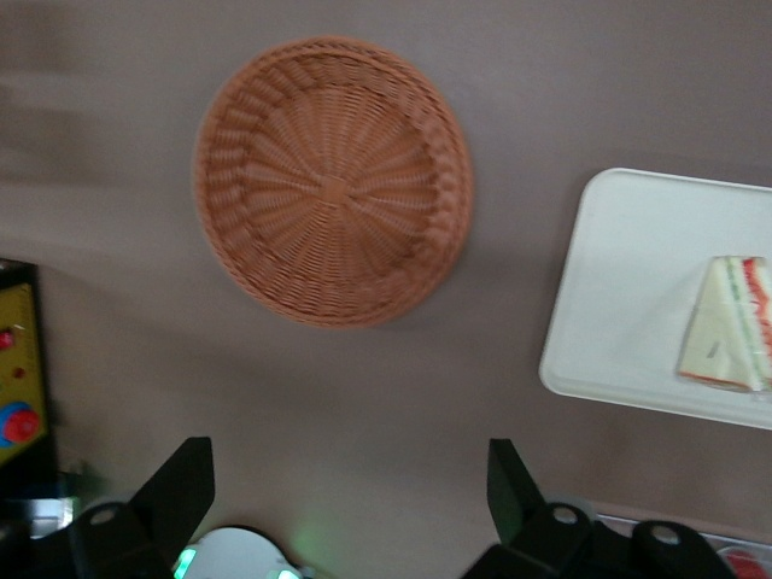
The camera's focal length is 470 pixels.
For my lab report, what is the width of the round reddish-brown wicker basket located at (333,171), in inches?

Maybe 11.4 inches.

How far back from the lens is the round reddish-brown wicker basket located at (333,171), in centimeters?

51.4 centimeters or so.

